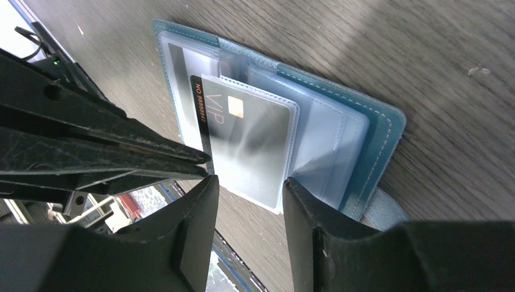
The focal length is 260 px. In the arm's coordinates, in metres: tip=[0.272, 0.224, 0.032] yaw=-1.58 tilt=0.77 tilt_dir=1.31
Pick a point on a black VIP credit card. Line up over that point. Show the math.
Black VIP credit card: pixel (243, 121)
Where the gripper would land: (259, 173)
Offset right in the picture ≈ -0.008 m
Offset up in the picture ≈ 0.034 m
Picture right, in the arm's axes = (cos(yaw), sin(yaw)) = (cos(-1.58), sin(-1.58)) = (-0.009, -1.000)
Picture up, in the arm's axes = (-sin(yaw), cos(yaw)) = (1.000, -0.009)
Move = offset right × picture right + offset up × picture up = -0.008 × (-0.009, -1.000) + 0.034 × (1.000, -0.009) = (0.034, 0.008) m
Target = tip + move = (0.272, 0.224) + (0.034, 0.008) = (0.306, 0.232) m
Distance to move = √(0.034² + 0.008²) = 0.035 m
Lined up before the move (within 0.02 m)? 0.035 ≥ 0.02, so no
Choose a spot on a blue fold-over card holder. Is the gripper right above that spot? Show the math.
Blue fold-over card holder: pixel (331, 142)
Where the gripper would land: (259, 173)
Offset right in the picture ≈ 0.037 m
Offset up in the picture ≈ 0.040 m
Picture right, in the arm's axes = (cos(yaw), sin(yaw)) = (cos(-1.58), sin(-1.58)) = (-0.009, -1.000)
Picture up, in the arm's axes = (-sin(yaw), cos(yaw)) = (1.000, -0.009)
Move = offset right × picture right + offset up × picture up = 0.037 × (-0.009, -1.000) + 0.040 × (1.000, -0.009) = (0.040, -0.037) m
Target = tip + move = (0.272, 0.224) + (0.040, -0.037) = (0.312, 0.187) m
Distance to move = √(0.040² + (-0.037)²) = 0.054 m
Lined up (within 0.02 m)? 0.054 ≥ 0.02, so no
